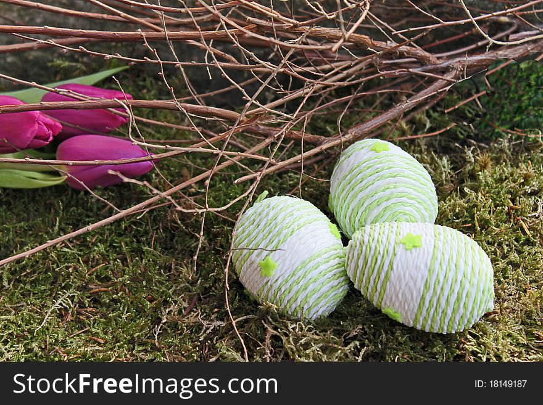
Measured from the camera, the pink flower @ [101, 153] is forty-one centimetres away.
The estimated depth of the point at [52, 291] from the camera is thirty-nine centimetres.
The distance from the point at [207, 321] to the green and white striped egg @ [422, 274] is ten centimetres.
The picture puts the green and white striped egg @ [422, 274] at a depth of thirty-three centimetres.
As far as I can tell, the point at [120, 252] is forty-one centimetres from the camera.
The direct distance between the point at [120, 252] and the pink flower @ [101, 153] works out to five centimetres.
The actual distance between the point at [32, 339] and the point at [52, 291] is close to three centimetres.
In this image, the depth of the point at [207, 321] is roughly thirty-six centimetres.
